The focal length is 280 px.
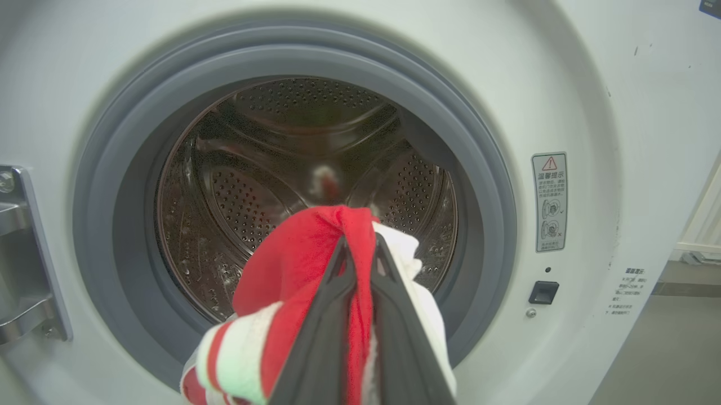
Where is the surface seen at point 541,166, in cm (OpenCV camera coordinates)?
(12.4, -3.4, 18.8)

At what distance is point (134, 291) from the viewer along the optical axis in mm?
230

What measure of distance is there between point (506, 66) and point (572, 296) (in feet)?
0.628

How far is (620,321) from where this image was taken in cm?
22.6

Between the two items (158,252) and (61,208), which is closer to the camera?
(61,208)

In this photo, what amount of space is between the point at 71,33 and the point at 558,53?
0.945ft

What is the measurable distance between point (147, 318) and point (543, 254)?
34.1 centimetres

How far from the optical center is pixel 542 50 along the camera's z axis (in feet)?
0.524

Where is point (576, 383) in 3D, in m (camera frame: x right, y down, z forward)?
(0.204, 0.160, 0.253)

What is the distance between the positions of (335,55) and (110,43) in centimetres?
13.7

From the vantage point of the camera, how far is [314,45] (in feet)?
0.555

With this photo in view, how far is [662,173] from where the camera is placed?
0.589 feet

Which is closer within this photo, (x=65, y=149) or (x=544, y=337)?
(x=65, y=149)

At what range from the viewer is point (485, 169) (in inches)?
7.60

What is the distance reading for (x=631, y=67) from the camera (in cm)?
15.5

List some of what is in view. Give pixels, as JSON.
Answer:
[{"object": "steel drum", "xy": [254, 169]}, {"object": "metal hinge bracket", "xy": [22, 259]}]

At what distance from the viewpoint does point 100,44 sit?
0.512 ft
